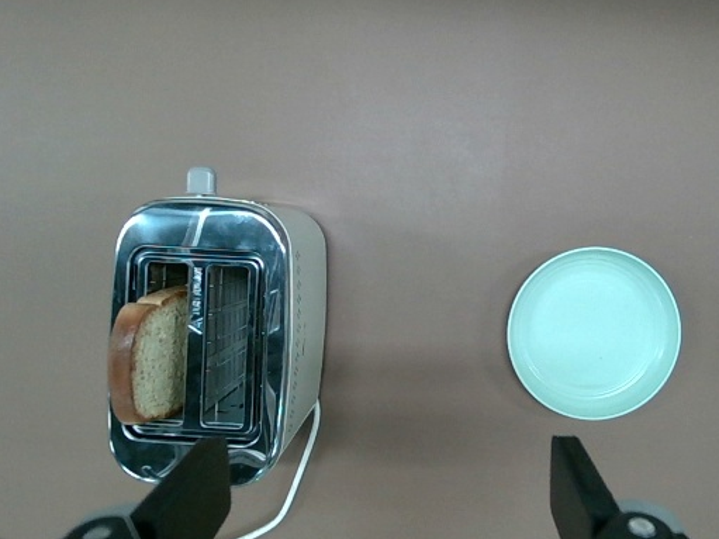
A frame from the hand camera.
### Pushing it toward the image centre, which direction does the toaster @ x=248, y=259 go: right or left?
right

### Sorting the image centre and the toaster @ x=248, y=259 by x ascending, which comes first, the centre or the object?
the object

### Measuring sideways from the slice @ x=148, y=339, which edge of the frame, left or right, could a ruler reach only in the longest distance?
right

